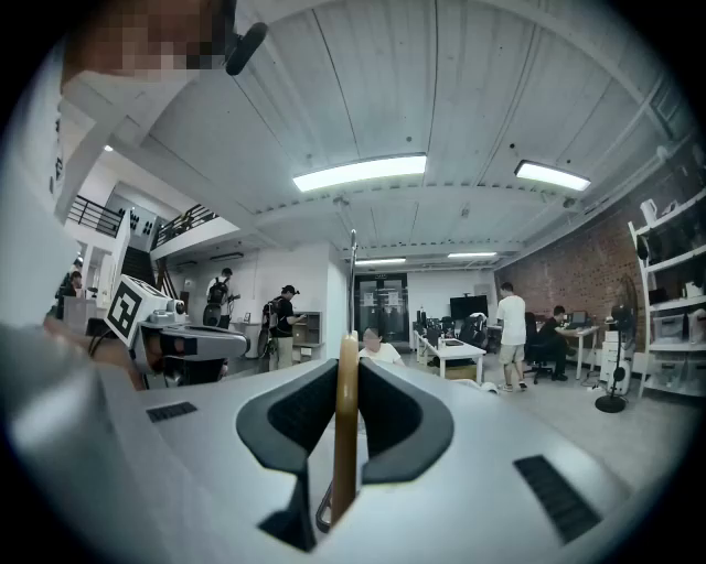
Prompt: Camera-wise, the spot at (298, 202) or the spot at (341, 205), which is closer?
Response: the spot at (341, 205)

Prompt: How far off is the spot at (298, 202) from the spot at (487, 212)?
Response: 10 ft

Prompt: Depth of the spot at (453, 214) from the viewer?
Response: 8 ft

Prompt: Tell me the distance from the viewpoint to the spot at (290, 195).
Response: 6 ft

